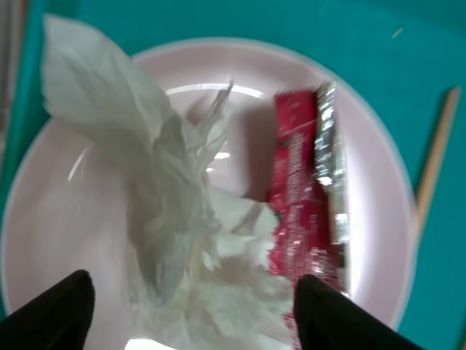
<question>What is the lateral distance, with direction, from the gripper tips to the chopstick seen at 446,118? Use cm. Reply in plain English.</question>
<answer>Centering the tool tip on the chopstick seen at 446,118 calls for a sideways translation of 14.6 centimeters to the right.</answer>
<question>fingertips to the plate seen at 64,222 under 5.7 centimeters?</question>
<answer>No</answer>
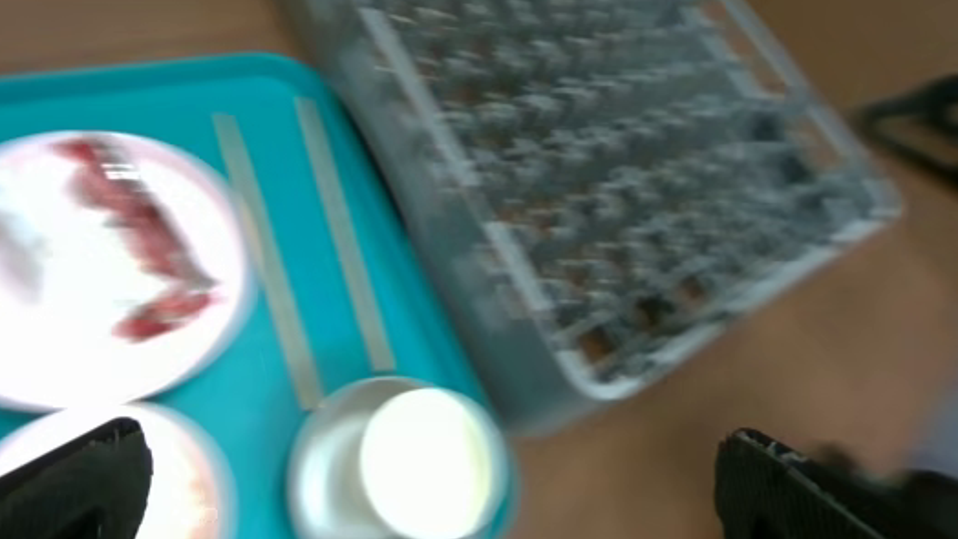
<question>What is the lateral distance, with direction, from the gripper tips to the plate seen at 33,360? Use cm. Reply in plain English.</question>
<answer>Centering the tool tip on the plate seen at 33,360 calls for a sideways translation of 22.9 centimeters to the left.</answer>
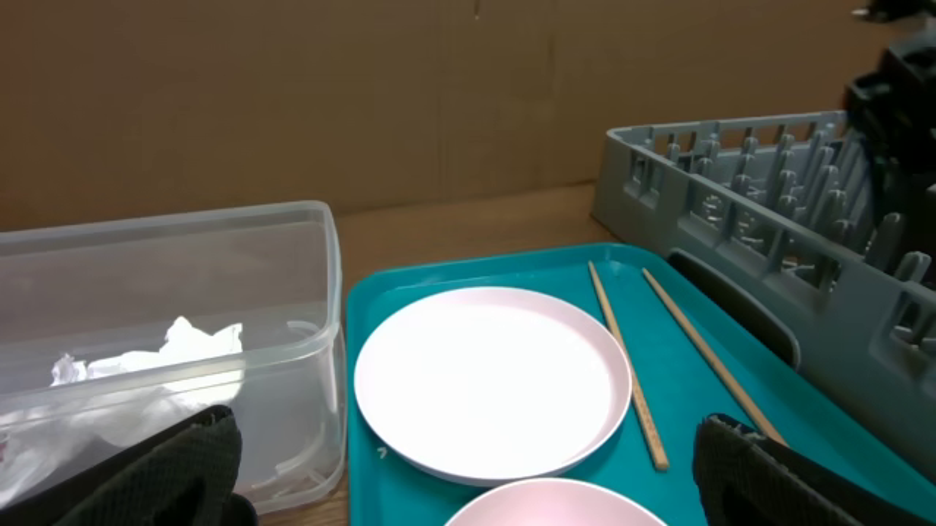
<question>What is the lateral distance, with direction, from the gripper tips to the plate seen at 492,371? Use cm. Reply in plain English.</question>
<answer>Centering the tool tip on the plate seen at 492,371 calls for a sideways translation of 1.7 centimeters to the right.</answer>
